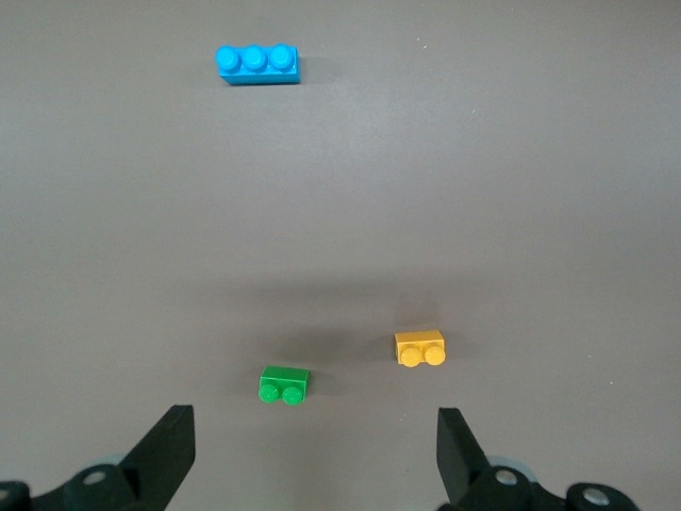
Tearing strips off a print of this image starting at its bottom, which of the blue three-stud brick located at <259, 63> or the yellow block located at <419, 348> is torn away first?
The yellow block
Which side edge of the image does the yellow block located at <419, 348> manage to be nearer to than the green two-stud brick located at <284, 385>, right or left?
Right
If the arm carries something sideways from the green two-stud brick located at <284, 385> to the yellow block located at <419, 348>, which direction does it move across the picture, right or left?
Right
